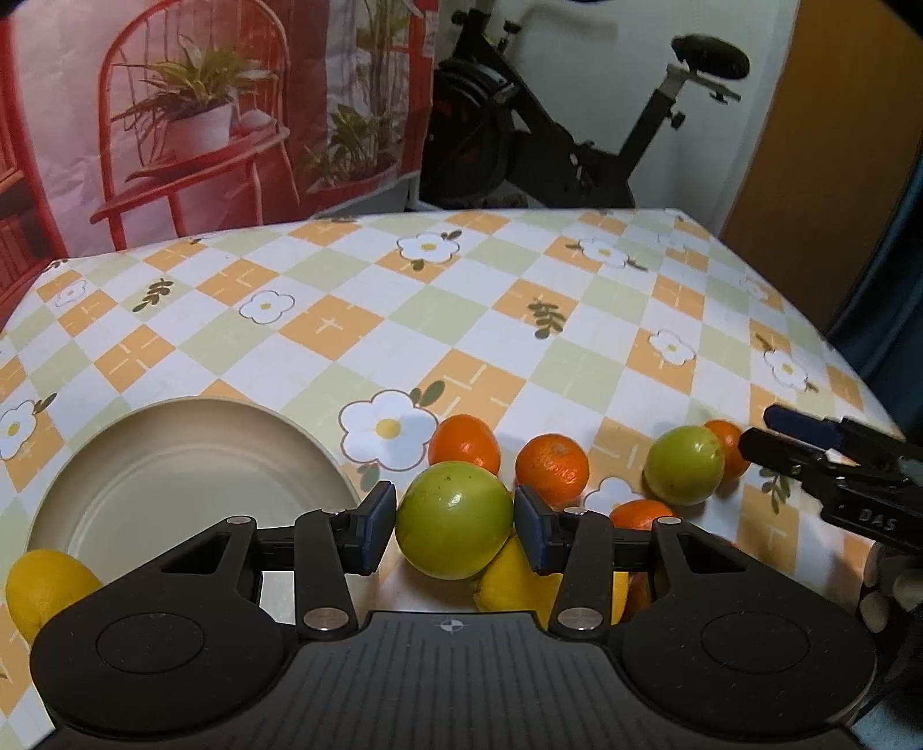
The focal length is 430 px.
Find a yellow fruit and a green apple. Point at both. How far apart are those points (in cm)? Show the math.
Yellow fruit: at (507, 587), depth ≈ 14.4 cm
Green apple: at (453, 524), depth ≈ 14.2 cm
Offset across the image ≈ 3.2 cm
Depth offset = 14.4 − 14.2 = 0.2 cm
Straight-line distance = √(offset across the image² + depth offset²) = √(3.2² + 0.2²) = 3.2 cm
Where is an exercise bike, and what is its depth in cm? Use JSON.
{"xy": [476, 147], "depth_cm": 119.6}
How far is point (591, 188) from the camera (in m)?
1.091
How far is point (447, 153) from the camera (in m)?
1.246
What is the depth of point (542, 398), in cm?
27.2
